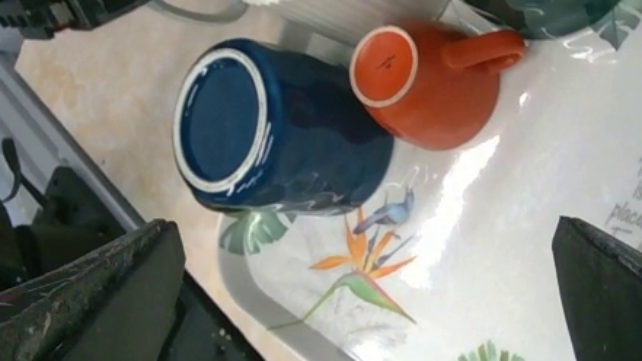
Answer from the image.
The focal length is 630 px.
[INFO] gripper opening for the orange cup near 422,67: 72 millimetres.
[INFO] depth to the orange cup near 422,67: 277 millimetres.
